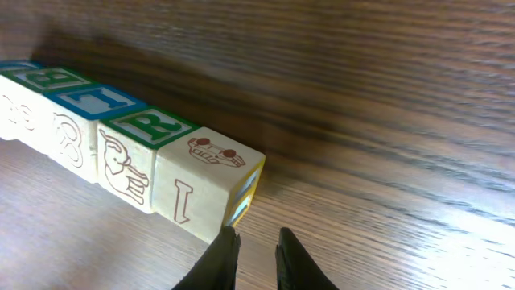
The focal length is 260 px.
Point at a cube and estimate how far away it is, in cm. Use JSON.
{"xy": [84, 105], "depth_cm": 10.3}
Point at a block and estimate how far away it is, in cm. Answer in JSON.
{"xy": [208, 166], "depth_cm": 8.8}
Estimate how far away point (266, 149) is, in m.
0.108
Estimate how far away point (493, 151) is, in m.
0.077
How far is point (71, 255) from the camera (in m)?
0.214
